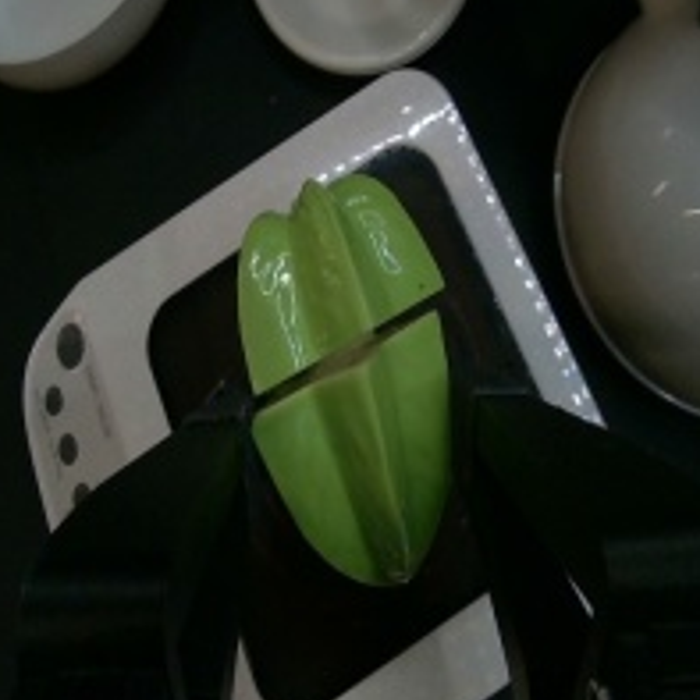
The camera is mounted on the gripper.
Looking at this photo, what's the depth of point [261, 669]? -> 0.179 meters
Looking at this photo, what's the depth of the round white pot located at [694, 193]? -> 0.164 meters
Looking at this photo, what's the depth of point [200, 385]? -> 0.193 meters
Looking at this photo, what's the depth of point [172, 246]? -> 0.199 meters
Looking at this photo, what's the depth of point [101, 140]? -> 0.239 meters
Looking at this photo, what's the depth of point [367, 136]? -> 0.200 meters
